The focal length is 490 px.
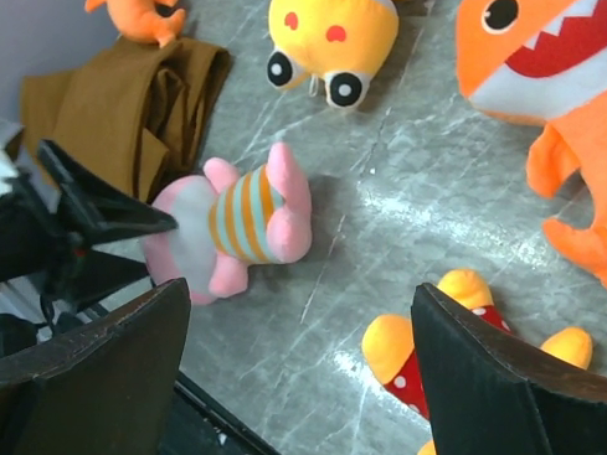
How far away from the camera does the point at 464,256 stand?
1.186 ft

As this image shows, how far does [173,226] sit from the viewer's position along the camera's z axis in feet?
1.398

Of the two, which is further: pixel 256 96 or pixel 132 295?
pixel 132 295

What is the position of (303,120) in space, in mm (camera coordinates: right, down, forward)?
(0, -106, 485)

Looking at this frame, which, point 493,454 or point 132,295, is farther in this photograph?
point 132,295

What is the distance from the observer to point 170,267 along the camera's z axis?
0.436 metres

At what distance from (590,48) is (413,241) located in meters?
0.180

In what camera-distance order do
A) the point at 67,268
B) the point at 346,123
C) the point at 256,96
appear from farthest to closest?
the point at 256,96
the point at 346,123
the point at 67,268

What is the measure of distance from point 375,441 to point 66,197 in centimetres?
30.0

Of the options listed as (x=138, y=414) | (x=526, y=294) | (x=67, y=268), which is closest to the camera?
(x=138, y=414)

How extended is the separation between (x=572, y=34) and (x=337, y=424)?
12.51 inches

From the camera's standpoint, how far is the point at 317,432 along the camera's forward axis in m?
0.398

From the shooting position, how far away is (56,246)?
36.5cm

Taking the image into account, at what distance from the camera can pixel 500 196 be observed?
357mm

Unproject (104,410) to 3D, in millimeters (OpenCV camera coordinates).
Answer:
(-38, 35, 92)

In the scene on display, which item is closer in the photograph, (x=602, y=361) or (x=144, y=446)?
(x=144, y=446)

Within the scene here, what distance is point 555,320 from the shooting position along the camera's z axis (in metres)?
0.317

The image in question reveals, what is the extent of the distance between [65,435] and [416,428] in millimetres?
321

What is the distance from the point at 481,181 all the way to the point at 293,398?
0.779 ft

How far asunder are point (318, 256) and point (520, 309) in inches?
6.91

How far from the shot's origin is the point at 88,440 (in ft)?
0.282

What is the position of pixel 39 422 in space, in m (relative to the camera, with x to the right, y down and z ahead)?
(-0.038, 0.028, 0.071)

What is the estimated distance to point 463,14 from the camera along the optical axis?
0.320 m
